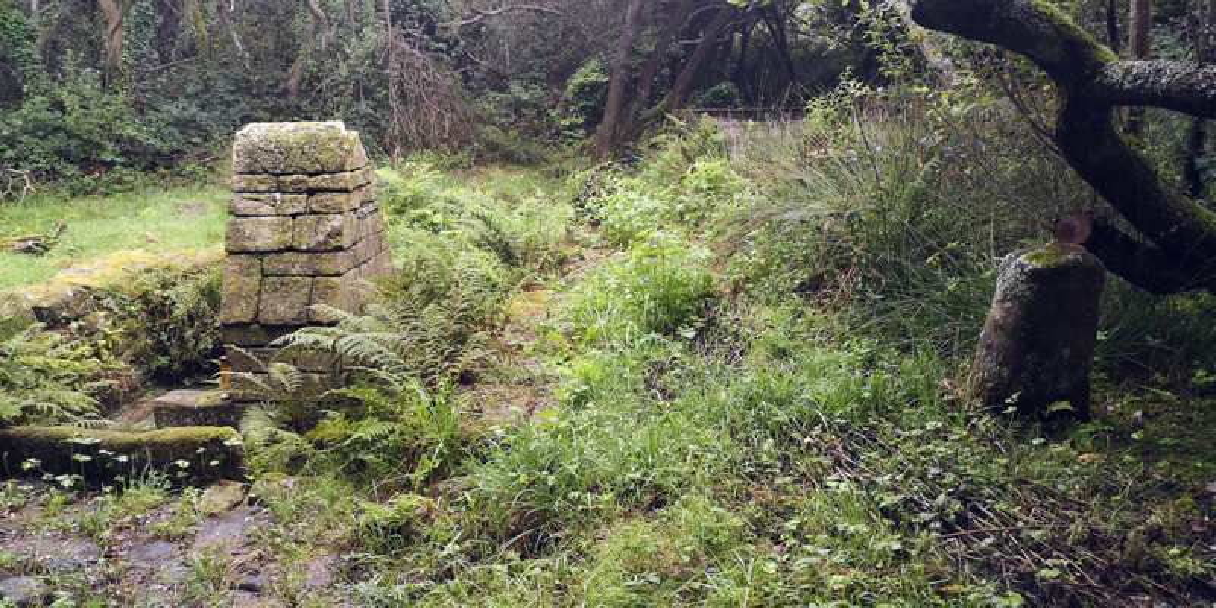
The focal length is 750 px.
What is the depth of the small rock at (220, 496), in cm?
386.7
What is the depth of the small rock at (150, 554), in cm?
333.2
